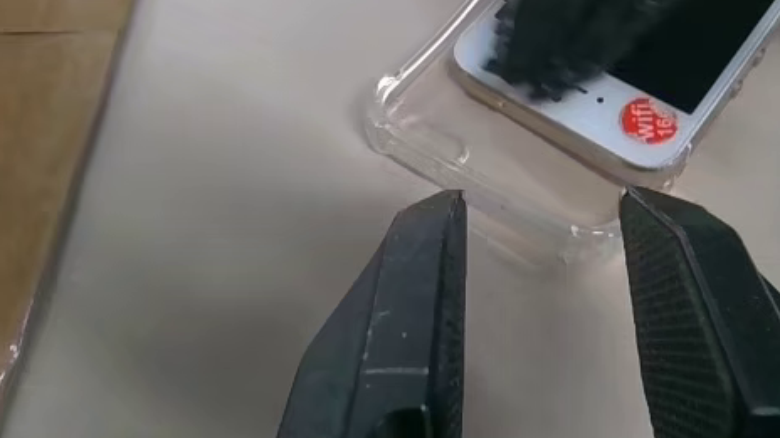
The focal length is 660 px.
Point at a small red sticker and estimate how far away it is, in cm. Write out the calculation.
Location: (649, 121)
Opposite edges: (623, 107), (673, 136)
Span in pixels = √((673 − 623)² + (136 − 107)²) = 58 px
Real span ≈ 1.1 cm
Distance = focal length × real span ÷ span in pixels = 660 × 1.1 ÷ 58 = 12.5 cm
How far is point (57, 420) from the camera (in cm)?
10.5
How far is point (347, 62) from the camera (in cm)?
14.1
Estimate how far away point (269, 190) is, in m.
0.127
